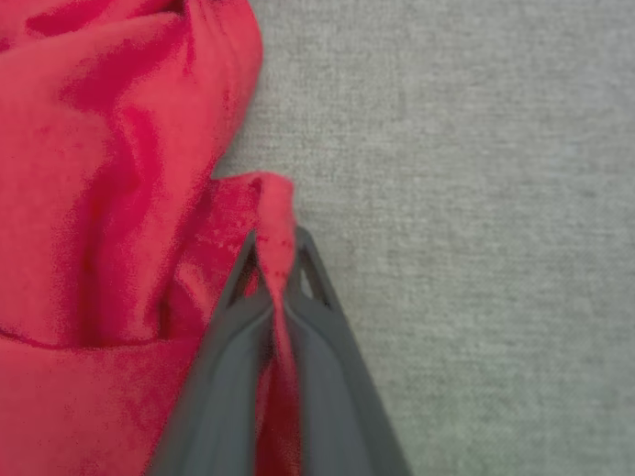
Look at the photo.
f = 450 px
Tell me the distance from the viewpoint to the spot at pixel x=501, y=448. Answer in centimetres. Approximately 9.8 cm.
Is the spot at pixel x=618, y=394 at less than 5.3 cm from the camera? No.
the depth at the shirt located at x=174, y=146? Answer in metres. I'd estimate 0.096 m.
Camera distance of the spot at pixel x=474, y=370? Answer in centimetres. I'd estimate 10.2 cm.
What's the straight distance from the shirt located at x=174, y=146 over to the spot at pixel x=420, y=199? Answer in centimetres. Roughly 6.0 cm.
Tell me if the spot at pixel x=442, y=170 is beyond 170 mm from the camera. No.
